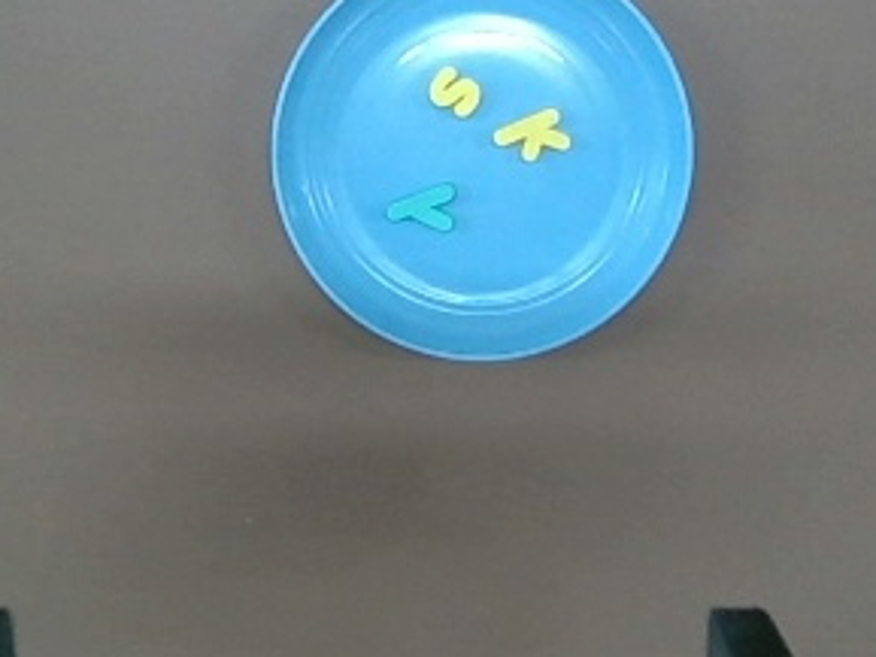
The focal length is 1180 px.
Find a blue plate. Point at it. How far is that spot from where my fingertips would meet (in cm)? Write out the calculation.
Where the fingertips would meet: pixel (366, 635), depth ≈ 16.4 cm
Blue plate: pixel (480, 149), depth ≈ 56.9 cm
Forward = object depth - fingertip depth = 56.9 - 16.4 = 40.5 cm
Right of the fingertips ≈ 3.0 cm
Down from the fingertips ≈ -8.3 cm
Distance = √(forward² + right² + down²) = √(40.5² + 3.0² + (-8.3)²) = 41.5 cm
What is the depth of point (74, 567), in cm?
60.4
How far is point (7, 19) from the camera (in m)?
0.57
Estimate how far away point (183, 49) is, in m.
0.57
